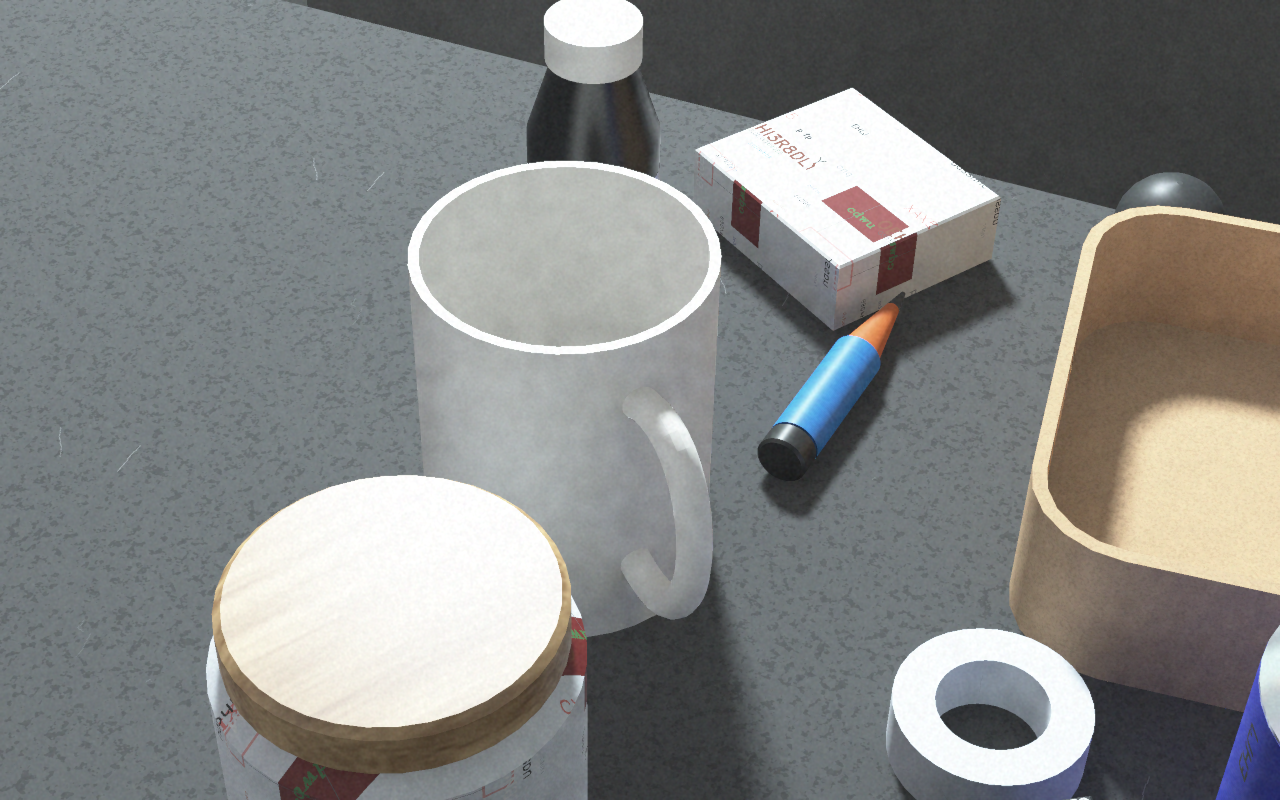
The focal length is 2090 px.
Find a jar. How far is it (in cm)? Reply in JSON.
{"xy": [399, 651], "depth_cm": 45.1}
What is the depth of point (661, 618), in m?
0.62
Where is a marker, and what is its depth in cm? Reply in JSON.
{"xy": [827, 397], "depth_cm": 67.4}
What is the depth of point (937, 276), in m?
0.74
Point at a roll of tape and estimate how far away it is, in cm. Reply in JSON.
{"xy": [1000, 683], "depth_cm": 59.4}
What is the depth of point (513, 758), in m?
0.45
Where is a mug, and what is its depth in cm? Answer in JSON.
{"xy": [577, 402], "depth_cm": 55.5}
